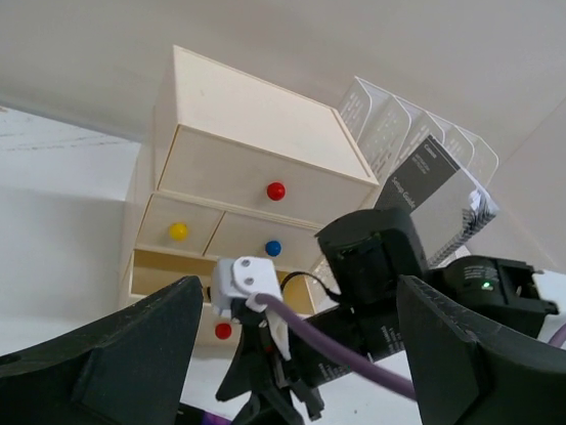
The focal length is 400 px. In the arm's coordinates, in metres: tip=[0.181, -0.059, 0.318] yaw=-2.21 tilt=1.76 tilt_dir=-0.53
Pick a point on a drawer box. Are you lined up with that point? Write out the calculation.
Drawer box: pixel (259, 163)
Spot straight below the gripper: below the image
Offset right in the image ≈ -0.004 m
Offset up in the image ≈ 0.245 m
Image right, in the arm's axes = (cos(yaw), sin(yaw)) = (cos(-2.21), sin(-2.21)) = (-0.597, -0.803)
Image up, in the arm's axes = (-sin(yaw), cos(yaw)) = (0.803, -0.597)
Move = offset right · image right + offset up · image up = -0.004 · (-0.597, -0.803) + 0.245 · (0.803, -0.597) = (0.199, -0.143) m
New position = tip + move = (0.181, -0.059) + (0.199, -0.143) = (0.380, -0.202) m
Distance to move = √(0.199² + (-0.143)²) = 0.245 m
Lined up (within 0.02 m)? 0.245 ≥ 0.02, so no
